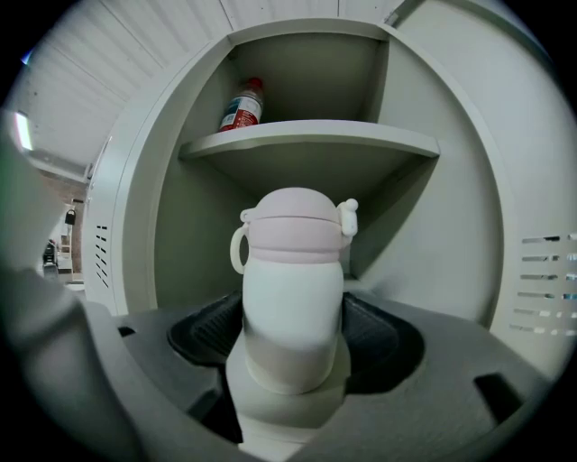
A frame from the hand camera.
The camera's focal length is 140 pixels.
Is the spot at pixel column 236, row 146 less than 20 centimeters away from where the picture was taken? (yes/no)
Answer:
yes
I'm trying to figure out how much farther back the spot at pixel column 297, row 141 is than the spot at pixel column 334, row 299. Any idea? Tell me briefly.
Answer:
Looks like 4.0 centimeters.
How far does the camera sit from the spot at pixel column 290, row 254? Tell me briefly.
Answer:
That's 6.3 centimeters.
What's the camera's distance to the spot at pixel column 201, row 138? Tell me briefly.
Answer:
It's roughly 11.9 centimeters from the lens.
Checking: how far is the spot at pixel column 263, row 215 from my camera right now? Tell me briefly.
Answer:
Close to 7.0 centimeters.
